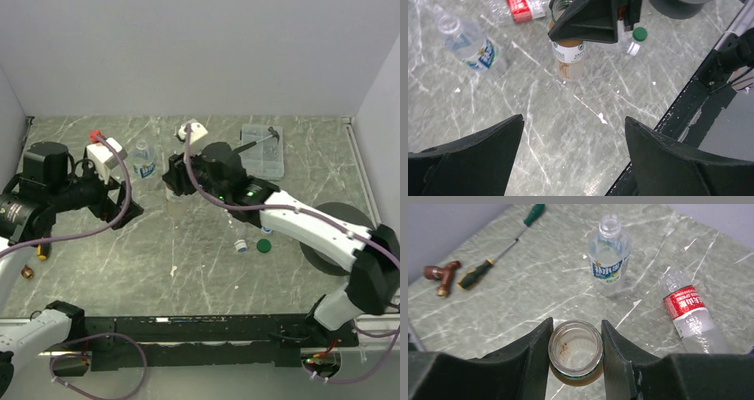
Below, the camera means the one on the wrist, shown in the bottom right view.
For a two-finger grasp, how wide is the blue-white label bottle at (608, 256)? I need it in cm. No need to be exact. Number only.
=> 7
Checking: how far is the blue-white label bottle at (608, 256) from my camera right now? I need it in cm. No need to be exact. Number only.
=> 28
